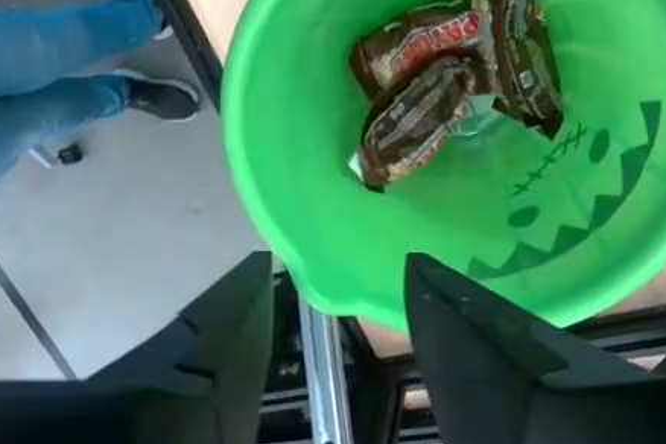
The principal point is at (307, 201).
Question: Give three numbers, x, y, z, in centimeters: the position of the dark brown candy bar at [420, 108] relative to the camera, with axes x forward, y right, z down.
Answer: (26.2, 6.1, -4.6)

